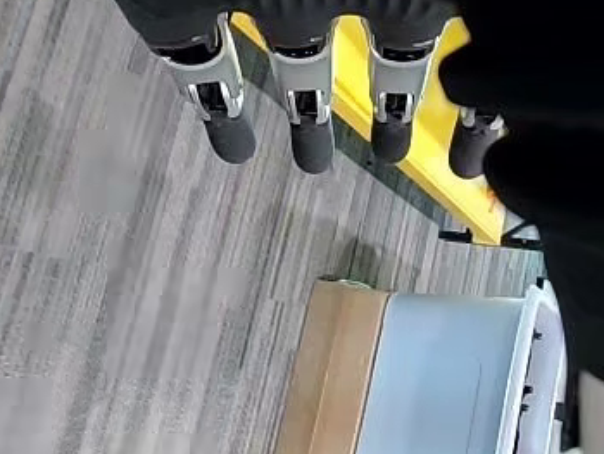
The spot at (275, 204) is more remote from the camera than the spot at (311, 106) by 66.4 centimeters.
The depth at the spot at (289, 261) is 87.6 centimeters.
Of the spot at (30, 315) and the spot at (392, 311), the one nearer the lens is the spot at (30, 315).
Along the camera's viewing axis, the spot at (420, 254) is 124.9 centimeters out.
The image puts the spot at (506, 126) at a depth of 7.4 centimeters.
The actual distance between the spot at (30, 315) and the spot at (311, 106) is close to 48.6 centimeters.
